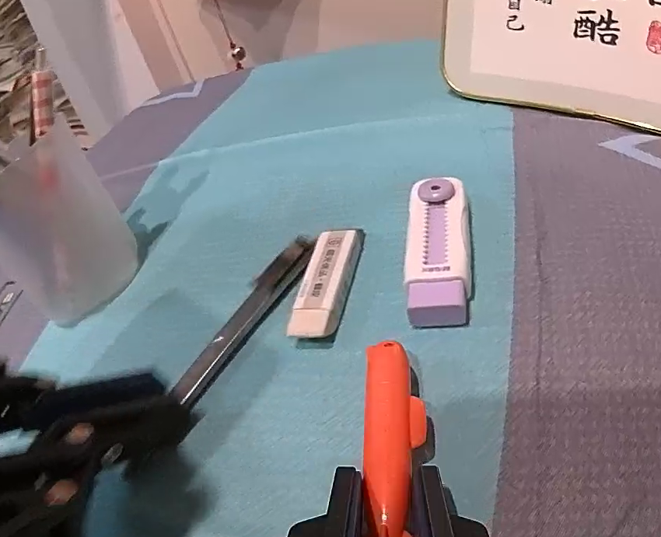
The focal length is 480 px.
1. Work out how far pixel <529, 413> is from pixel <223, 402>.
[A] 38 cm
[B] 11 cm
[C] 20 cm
[B] 11 cm
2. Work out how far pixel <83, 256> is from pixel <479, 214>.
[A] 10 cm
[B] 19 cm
[B] 19 cm
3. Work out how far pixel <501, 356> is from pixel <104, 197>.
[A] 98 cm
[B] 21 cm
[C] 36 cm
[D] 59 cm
[B] 21 cm
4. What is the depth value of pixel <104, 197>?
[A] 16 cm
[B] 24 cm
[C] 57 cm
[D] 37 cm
[B] 24 cm
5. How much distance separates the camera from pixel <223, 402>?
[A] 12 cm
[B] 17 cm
[B] 17 cm
